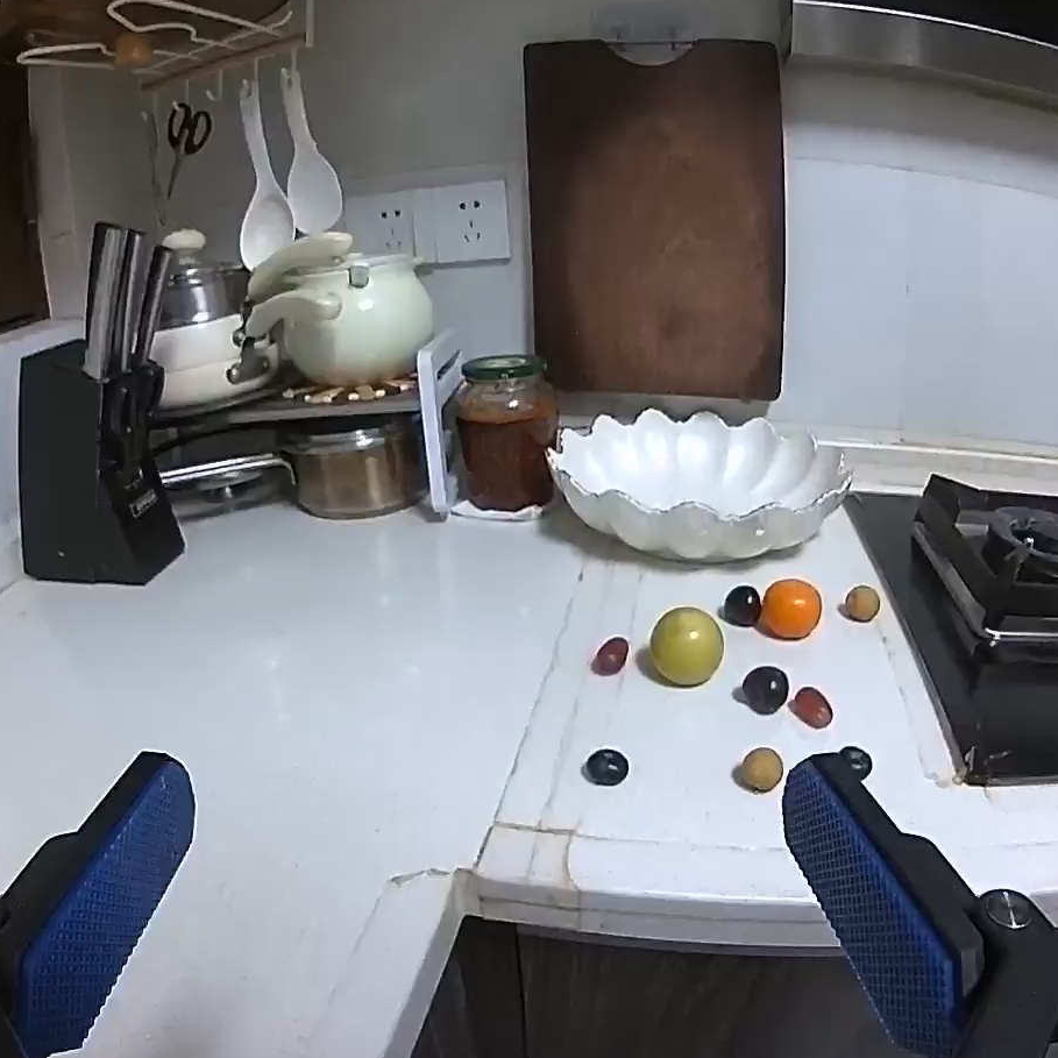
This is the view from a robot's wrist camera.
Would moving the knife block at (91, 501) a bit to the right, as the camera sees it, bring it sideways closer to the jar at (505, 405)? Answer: Yes.
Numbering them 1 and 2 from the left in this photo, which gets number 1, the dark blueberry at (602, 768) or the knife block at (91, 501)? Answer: The knife block.
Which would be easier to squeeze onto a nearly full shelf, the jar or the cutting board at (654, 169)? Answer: The jar.
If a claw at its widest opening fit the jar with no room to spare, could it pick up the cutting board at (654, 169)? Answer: No.
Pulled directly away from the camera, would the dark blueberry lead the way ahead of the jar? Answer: No.
